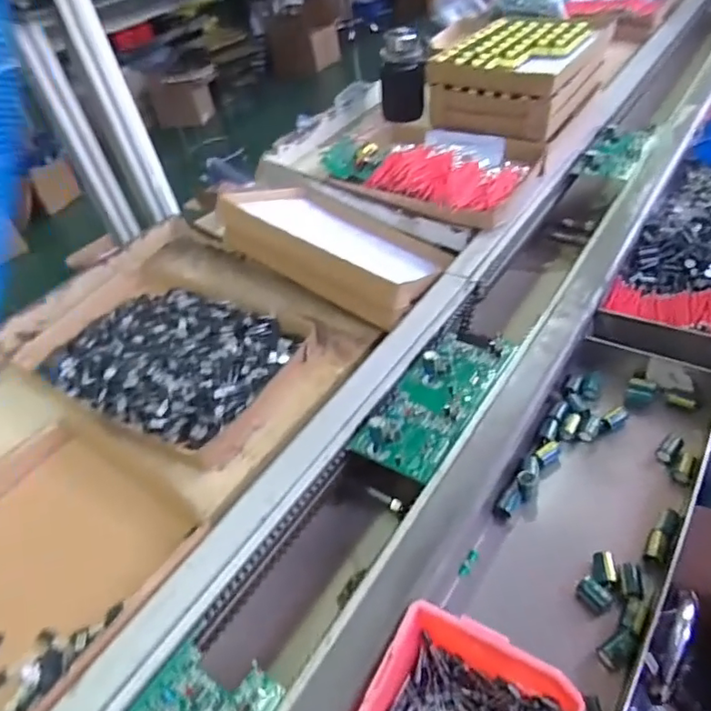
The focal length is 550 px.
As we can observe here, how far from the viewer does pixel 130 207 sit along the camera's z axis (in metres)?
1.150

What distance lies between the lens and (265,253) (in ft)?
2.640

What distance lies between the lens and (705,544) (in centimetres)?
100.2

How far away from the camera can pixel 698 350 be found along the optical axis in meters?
0.647

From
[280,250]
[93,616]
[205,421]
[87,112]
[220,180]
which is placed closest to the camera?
[93,616]

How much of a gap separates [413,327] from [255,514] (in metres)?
0.311

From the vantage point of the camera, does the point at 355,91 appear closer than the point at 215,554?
No

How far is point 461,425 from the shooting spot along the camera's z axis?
581 mm

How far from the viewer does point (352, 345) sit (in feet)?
2.435

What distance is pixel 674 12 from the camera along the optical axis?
1574 mm

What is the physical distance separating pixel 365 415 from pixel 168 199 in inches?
32.19

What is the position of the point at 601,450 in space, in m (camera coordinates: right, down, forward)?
(0.266, 0.103, 0.598)

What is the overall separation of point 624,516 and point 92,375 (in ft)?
2.070

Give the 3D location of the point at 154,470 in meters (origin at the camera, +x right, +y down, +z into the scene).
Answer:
(-0.213, 0.122, 0.585)

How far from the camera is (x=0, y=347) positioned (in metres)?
0.745

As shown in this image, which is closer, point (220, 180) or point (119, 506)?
point (119, 506)

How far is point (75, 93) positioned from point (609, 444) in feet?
3.491

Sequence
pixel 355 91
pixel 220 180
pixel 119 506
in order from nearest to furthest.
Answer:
pixel 119 506
pixel 355 91
pixel 220 180

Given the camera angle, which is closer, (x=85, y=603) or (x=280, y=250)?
(x=85, y=603)

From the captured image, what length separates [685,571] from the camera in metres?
1.008

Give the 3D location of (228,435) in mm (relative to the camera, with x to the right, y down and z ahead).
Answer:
(-144, 90, 626)

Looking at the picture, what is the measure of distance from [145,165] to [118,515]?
32.37 inches

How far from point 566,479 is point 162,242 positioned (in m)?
0.686
